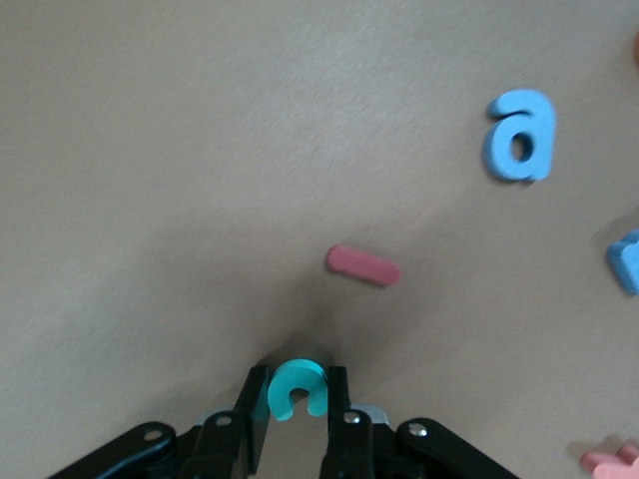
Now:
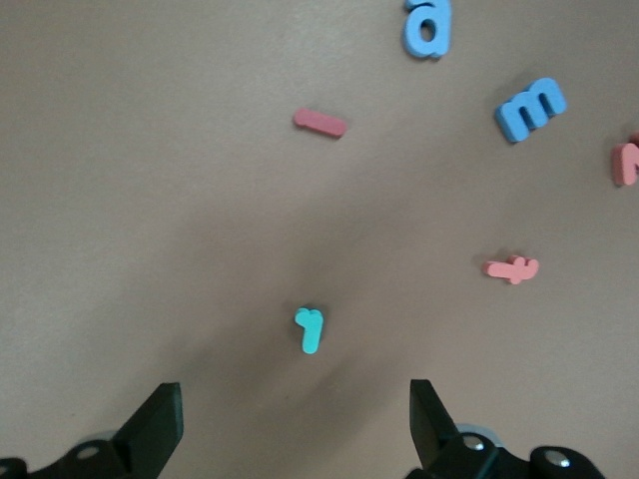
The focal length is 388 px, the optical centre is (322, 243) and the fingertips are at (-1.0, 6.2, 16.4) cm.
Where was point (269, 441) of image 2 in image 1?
out of view
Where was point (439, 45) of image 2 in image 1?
[538, 166]
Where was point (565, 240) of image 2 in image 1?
out of view
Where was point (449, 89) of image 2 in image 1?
[546, 221]
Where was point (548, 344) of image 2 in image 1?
out of view
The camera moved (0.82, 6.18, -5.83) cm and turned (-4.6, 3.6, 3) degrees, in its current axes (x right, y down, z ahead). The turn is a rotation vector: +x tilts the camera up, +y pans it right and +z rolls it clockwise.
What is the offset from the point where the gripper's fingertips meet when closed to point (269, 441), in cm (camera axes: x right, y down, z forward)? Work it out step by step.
Same point in image 1: out of view, so can't triangulate
Depth by eye: about 24.6 cm
Right of the camera: about -3.4 cm
Down from the camera: about 12.7 cm
Offset = (right, down, depth) - fingertips = (-3.4, 12.7, 24.6) - (-1.0, 6.2, 16.4) = (-2.4, 6.5, 8.2) cm
Would the fingertips close on that exact spot? no
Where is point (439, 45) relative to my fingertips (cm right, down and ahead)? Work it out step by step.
Same point in image 1: (538, 166)
Lens distortion: small
Without the rotation = (538, 166) rotated by (4.6, -3.6, -3) degrees = (506, 126)
Parallax in y = 126 - 45 = 81 px
Pixels from centre = 126 - 243 = -117 px
Depth = (focal length * move down - pixels from centre * move ahead) / parallax = (388 * 6.18 - (-117) * (-5.83)) / 81 = (2397.84 - 682.11) / 81 = 1715.73 / 81 = 21.2 cm
Right of the camera: about 6.5 cm
Down from the camera: about -11.0 cm
Offset = (right, down, depth) - fingertips = (6.5, -11.0, 21.2) - (-1.0, 6.2, 16.4) = (7.5, -17.2, 4.8) cm
Would the fingertips close on that exact spot? no
